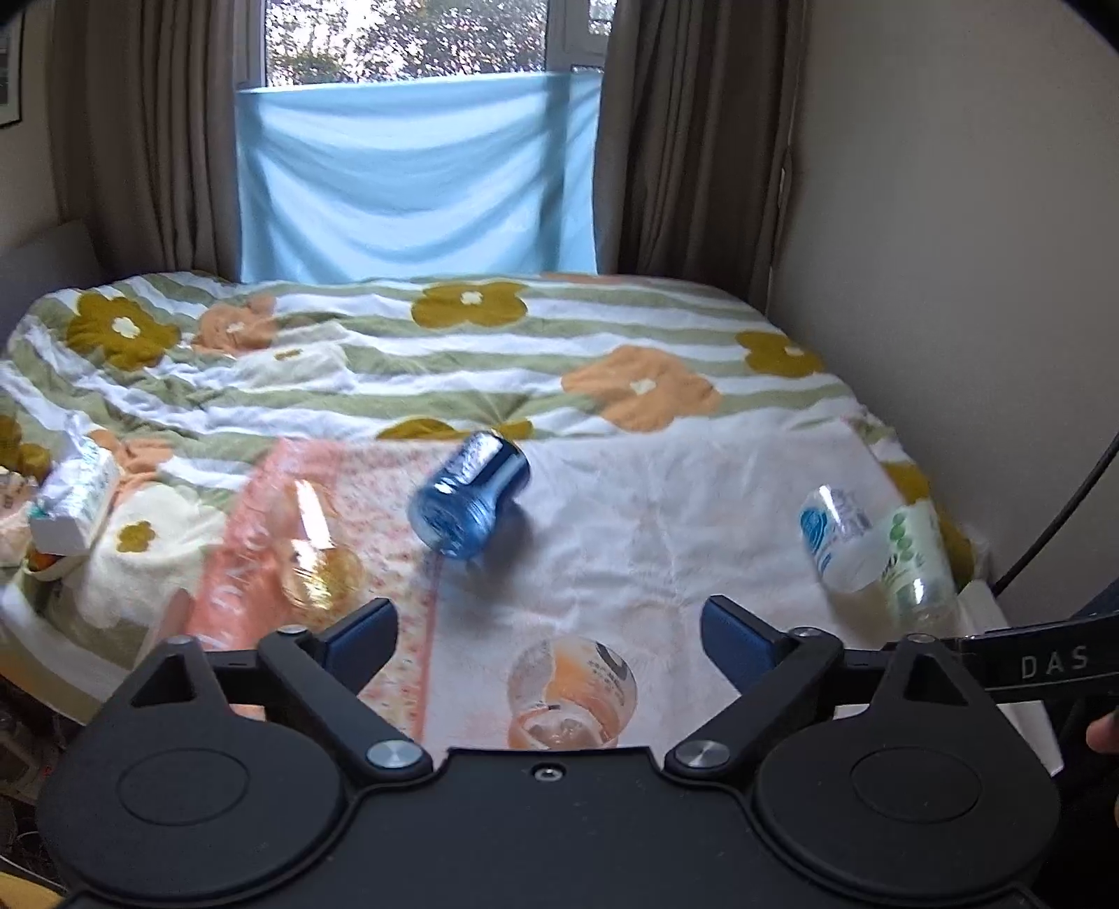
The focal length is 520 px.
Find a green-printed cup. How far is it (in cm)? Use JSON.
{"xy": [917, 563], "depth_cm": 32.1}
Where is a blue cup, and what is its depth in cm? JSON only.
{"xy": [471, 495], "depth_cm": 35.6}
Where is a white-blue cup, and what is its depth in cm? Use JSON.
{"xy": [836, 535], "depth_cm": 35.2}
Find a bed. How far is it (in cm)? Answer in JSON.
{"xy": [455, 350], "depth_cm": 98.2}
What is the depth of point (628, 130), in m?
1.186
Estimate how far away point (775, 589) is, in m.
0.374
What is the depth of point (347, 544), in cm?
35.7
